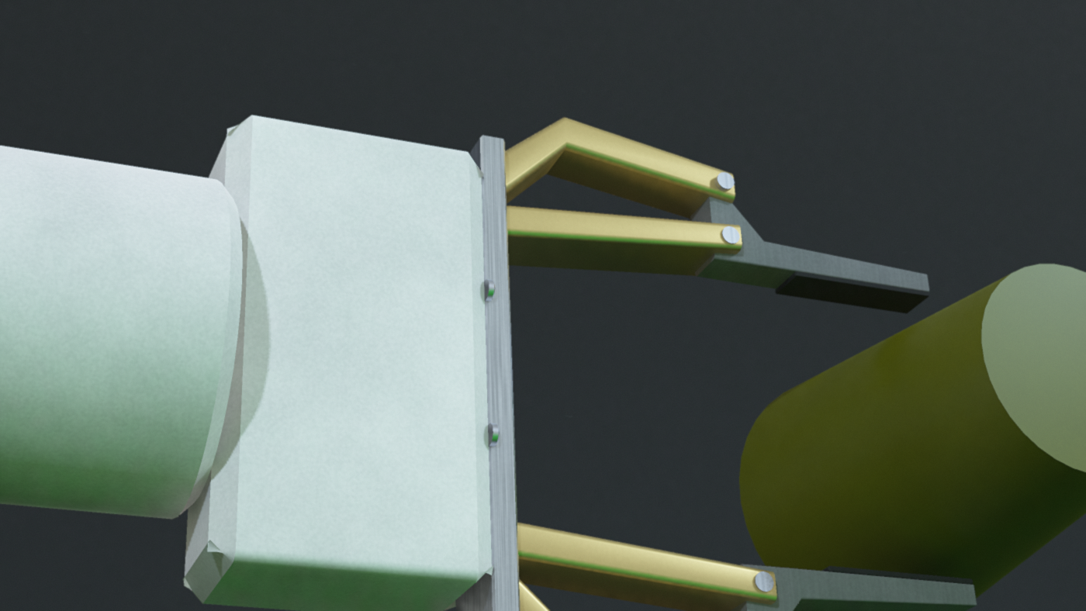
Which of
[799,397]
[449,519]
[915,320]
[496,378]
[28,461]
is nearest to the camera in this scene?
[28,461]

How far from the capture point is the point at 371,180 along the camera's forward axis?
387 millimetres

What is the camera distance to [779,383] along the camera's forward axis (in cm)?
113.2

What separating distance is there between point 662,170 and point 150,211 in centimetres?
13.5

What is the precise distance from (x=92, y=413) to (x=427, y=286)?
0.262 ft

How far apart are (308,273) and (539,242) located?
62 mm

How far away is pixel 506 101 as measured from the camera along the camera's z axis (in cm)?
132.8

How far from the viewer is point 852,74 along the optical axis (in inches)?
64.04

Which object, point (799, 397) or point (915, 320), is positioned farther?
point (915, 320)

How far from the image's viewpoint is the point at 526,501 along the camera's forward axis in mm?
942

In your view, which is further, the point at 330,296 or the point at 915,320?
the point at 915,320

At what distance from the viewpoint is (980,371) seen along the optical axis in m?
0.389

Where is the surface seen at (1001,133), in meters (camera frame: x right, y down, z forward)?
(0.420, -0.157, 1.636)

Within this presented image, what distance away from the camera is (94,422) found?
1.094 feet

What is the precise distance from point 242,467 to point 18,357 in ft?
0.159

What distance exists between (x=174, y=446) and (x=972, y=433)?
0.567 feet

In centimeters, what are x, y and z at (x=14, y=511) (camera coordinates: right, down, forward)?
(-23.8, 9.3, 80.5)

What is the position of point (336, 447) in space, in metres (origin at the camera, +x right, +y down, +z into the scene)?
(-0.041, 0.028, 0.356)

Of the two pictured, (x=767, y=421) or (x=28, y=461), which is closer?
(x=28, y=461)

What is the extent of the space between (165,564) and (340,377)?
1.565ft

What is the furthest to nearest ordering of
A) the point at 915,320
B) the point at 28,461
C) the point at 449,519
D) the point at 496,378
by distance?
the point at 915,320 → the point at 496,378 → the point at 449,519 → the point at 28,461

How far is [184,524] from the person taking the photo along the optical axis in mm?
836

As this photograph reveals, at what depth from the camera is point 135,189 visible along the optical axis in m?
0.348
